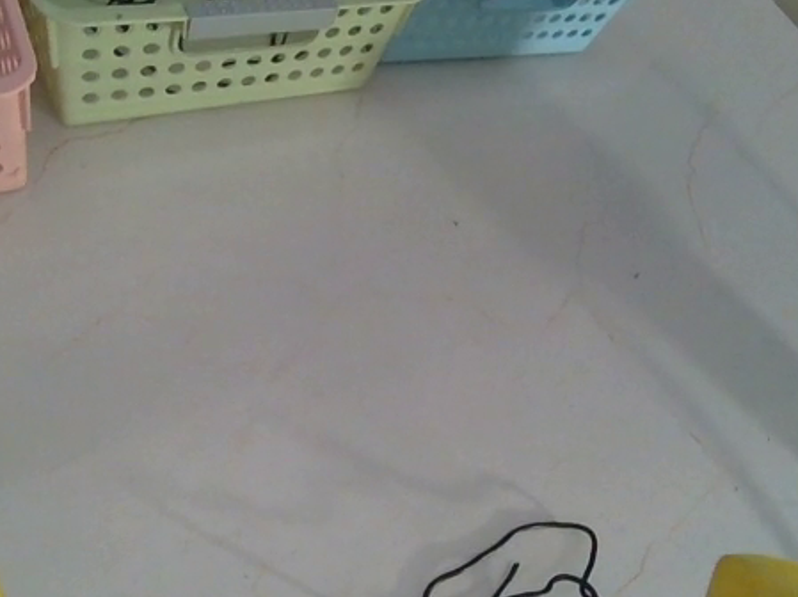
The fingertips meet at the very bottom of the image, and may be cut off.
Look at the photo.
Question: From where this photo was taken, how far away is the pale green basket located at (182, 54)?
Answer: 14 inches.

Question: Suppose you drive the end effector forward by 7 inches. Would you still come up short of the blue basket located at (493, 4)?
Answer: Yes.

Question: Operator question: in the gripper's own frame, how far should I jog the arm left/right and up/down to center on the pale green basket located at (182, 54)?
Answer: Left: 3 inches, then up: 2 inches.

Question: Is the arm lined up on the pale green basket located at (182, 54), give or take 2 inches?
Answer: No.

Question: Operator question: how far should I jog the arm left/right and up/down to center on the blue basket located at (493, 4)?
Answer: Right: 4 inches, then up: 3 inches.

